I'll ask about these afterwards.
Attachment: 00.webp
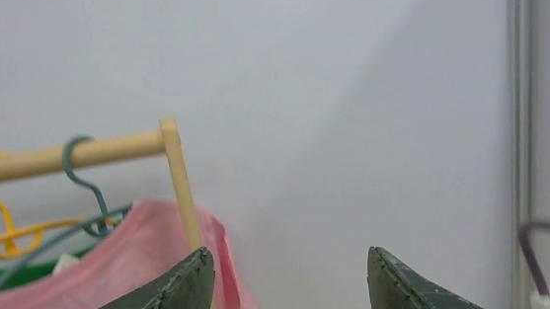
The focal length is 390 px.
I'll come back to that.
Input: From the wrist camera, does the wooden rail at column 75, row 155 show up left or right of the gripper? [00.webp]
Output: left
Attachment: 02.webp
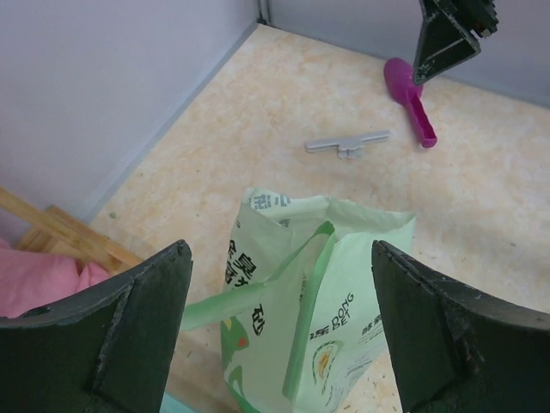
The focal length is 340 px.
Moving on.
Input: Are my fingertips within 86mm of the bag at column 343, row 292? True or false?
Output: False
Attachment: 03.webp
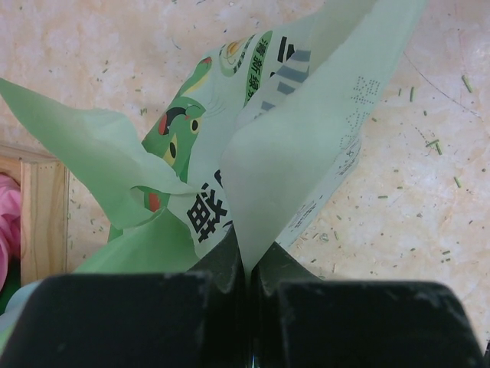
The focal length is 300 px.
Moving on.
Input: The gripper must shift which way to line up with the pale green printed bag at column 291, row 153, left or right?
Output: right
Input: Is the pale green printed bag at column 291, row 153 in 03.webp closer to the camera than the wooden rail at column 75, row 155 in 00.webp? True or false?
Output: True
